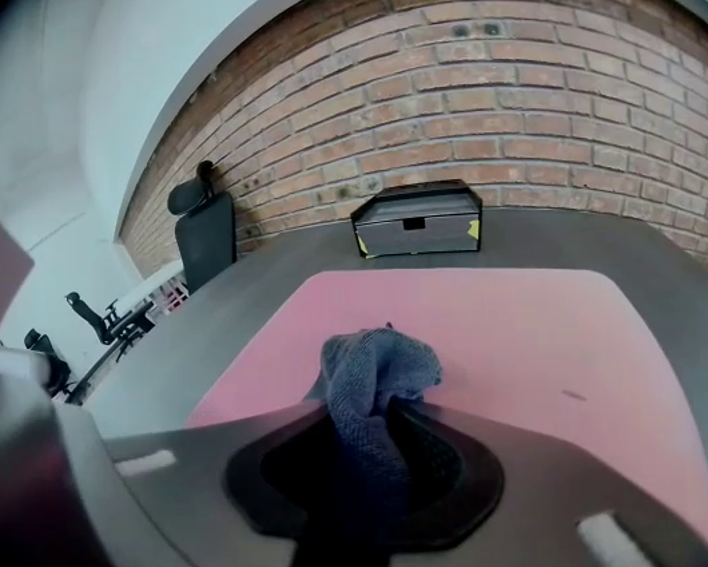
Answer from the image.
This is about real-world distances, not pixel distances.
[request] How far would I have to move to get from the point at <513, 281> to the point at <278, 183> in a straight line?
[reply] ~728 millimeters.
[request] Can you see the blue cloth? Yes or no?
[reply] Yes.
